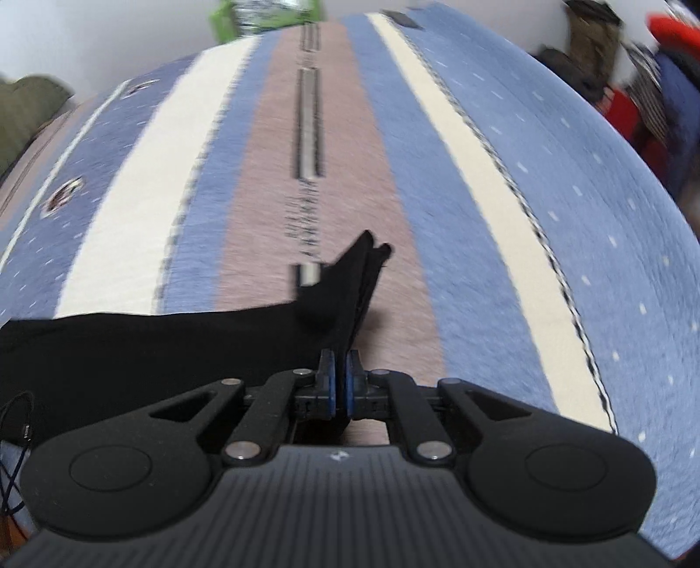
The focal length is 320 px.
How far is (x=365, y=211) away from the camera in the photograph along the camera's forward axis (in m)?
0.376

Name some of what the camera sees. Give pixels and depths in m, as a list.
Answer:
- pants (166, 345): 0.269 m

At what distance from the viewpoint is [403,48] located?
67.2 centimetres

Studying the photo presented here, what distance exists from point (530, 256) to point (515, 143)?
227 millimetres

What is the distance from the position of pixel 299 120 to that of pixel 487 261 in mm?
398

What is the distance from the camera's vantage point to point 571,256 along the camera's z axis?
31.0cm

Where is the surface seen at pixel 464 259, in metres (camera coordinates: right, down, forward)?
(0.131, -0.019, 0.327)

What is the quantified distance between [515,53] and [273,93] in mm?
551

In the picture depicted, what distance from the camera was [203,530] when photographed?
0.112 ft

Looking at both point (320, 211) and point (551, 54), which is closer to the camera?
point (320, 211)

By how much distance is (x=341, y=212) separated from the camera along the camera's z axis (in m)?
0.381

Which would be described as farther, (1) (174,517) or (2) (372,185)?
(2) (372,185)

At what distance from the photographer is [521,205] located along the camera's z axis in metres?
0.359

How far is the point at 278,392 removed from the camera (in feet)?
0.279

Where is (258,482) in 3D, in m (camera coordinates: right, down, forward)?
(-0.014, 0.035, 0.047)

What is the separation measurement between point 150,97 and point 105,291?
2.499 feet

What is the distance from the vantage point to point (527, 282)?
30.1 cm

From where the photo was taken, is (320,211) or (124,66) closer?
(320,211)
